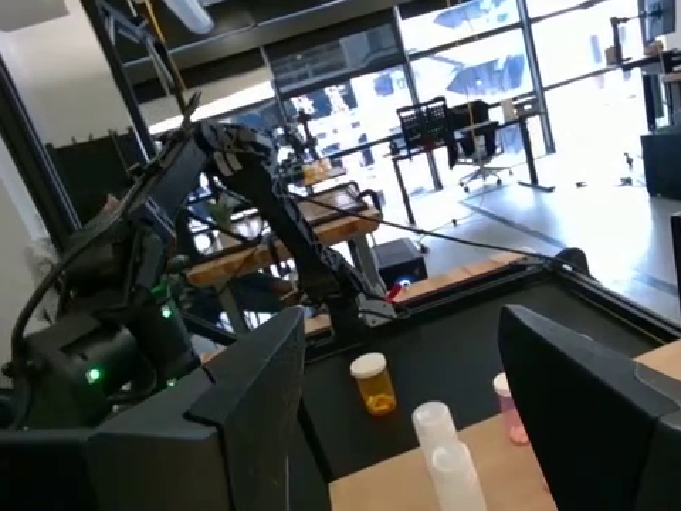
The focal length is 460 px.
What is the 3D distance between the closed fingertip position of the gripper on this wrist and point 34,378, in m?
0.318

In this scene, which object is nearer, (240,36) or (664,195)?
(664,195)

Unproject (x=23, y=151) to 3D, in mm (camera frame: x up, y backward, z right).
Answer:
(155, -717, -470)

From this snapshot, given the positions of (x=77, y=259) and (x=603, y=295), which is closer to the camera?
(x=77, y=259)

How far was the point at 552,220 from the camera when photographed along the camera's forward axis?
298.2cm

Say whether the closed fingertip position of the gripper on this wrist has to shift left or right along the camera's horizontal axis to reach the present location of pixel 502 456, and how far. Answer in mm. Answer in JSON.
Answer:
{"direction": "right", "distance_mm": 127}

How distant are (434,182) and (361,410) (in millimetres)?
3289

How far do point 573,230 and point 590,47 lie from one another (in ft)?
5.788

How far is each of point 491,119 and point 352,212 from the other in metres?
2.298

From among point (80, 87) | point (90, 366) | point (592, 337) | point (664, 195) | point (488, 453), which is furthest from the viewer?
point (80, 87)

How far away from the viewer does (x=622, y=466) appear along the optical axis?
0.062m

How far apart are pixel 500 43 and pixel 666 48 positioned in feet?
3.967

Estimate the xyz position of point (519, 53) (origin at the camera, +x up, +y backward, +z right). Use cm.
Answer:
(165.1, -370.3, 146.7)

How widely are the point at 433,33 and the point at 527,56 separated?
769 mm

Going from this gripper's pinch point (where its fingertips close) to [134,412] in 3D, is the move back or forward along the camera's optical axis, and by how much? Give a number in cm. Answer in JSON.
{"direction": "back", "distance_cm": 4.3}

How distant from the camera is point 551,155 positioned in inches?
145.70

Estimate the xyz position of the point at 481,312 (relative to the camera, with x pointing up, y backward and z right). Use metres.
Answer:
(-0.092, -0.734, 0.227)

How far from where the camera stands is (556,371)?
0.079m

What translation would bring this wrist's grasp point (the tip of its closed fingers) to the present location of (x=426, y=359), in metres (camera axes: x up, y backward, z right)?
(-0.131, -0.553, 0.106)

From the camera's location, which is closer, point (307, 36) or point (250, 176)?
point (250, 176)

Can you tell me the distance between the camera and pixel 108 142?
11.584ft

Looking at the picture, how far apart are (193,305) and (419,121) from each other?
2.312m

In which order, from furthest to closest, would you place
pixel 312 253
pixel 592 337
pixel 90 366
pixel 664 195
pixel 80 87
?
pixel 80 87
pixel 664 195
pixel 312 253
pixel 592 337
pixel 90 366

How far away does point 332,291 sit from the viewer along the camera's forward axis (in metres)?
0.753

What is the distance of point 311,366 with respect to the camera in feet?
2.449

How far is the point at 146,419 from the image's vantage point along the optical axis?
62 mm

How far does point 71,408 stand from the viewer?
33.0cm
